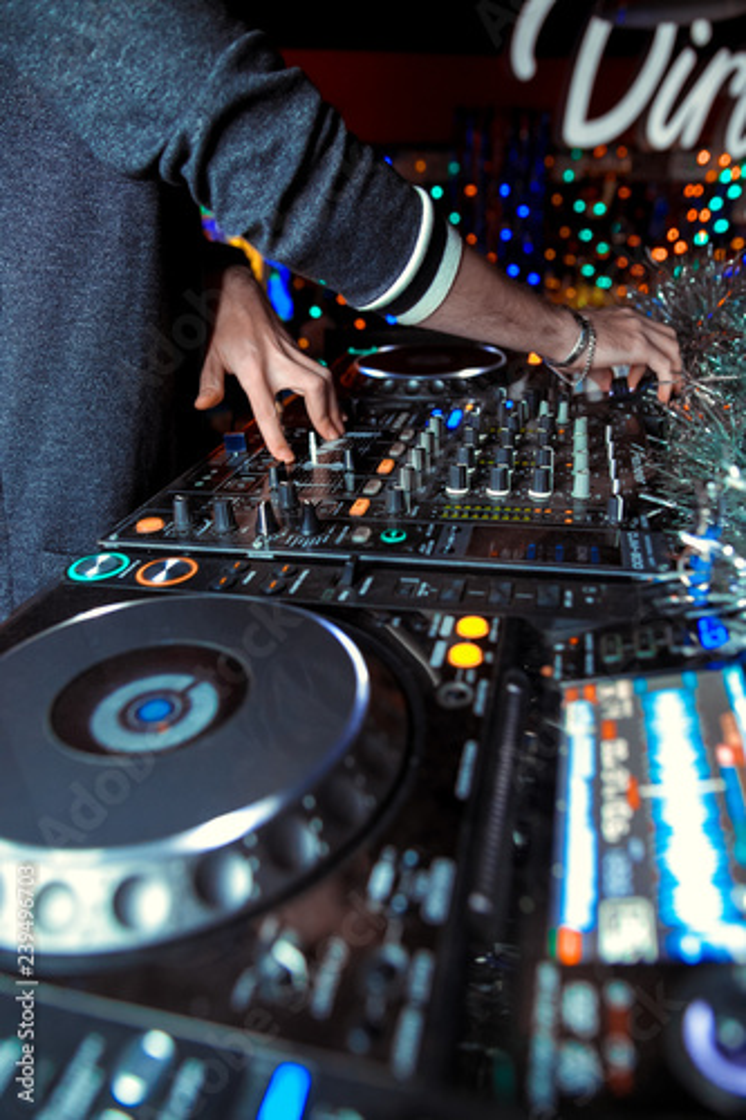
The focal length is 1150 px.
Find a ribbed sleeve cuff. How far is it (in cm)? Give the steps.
Position in the image: (424, 272)
Edge pixels: (399, 321), (446, 222)
Span in pixels = √((446 - 399)² + (321 - 222)²) = 110 px
Physical span ≈ 8.5 cm
Distance from the camera = focal length × physical span / span in pixels = 1150 × 8.5 / 110 = 88.9 cm
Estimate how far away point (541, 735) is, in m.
0.651
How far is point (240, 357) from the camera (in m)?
1.032
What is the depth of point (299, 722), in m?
0.628
